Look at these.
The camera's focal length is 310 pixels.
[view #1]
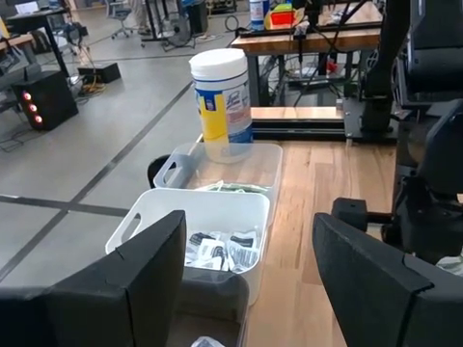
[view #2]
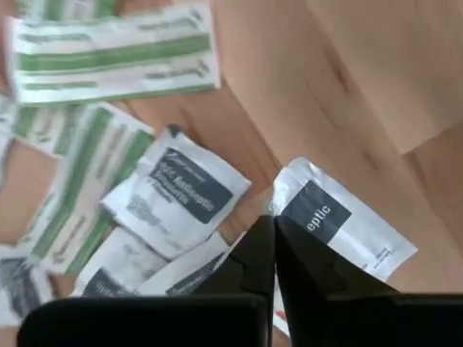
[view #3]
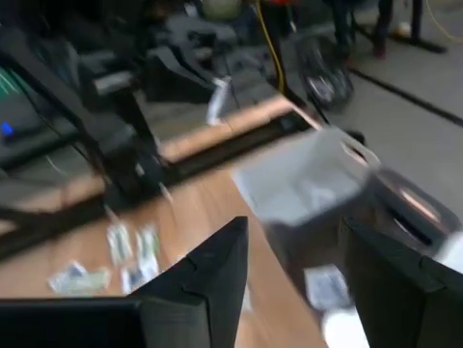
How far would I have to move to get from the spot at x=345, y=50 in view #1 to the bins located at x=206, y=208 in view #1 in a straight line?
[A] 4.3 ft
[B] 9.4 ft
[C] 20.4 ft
A
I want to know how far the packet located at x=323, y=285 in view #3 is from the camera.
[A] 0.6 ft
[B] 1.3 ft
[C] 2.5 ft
B
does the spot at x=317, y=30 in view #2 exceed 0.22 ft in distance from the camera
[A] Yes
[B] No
A
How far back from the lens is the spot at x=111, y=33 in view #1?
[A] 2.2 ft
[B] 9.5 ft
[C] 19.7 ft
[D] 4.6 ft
C
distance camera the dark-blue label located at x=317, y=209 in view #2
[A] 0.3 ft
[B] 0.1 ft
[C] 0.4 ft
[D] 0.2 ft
C
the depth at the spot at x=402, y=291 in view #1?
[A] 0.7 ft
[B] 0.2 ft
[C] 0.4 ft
B
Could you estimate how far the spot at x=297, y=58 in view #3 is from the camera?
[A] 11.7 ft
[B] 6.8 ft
B
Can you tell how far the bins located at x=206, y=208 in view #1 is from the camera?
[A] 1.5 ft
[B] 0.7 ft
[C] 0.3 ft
A
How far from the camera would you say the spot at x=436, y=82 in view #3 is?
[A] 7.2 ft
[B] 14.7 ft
A
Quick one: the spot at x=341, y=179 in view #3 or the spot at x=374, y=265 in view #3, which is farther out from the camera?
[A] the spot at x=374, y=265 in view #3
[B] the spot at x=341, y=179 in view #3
B
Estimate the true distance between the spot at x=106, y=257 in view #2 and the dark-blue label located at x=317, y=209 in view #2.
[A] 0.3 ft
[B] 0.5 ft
A
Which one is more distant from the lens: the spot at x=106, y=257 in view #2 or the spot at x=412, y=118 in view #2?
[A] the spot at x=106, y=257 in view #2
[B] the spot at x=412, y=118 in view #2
A
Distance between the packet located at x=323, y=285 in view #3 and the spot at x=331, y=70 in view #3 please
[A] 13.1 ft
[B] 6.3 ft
B
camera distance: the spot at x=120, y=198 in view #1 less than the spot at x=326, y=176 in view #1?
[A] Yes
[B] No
B
